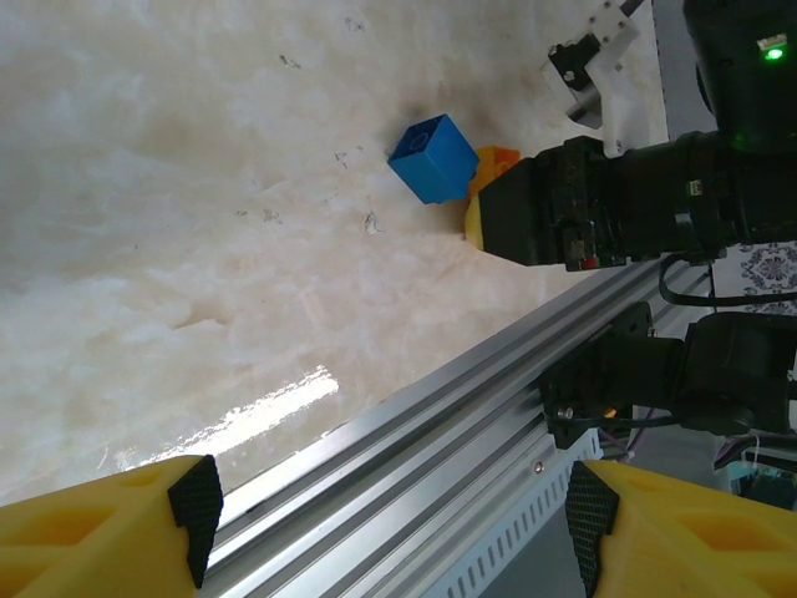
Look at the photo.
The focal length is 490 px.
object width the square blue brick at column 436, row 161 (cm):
5.3
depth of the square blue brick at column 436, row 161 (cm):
27.8
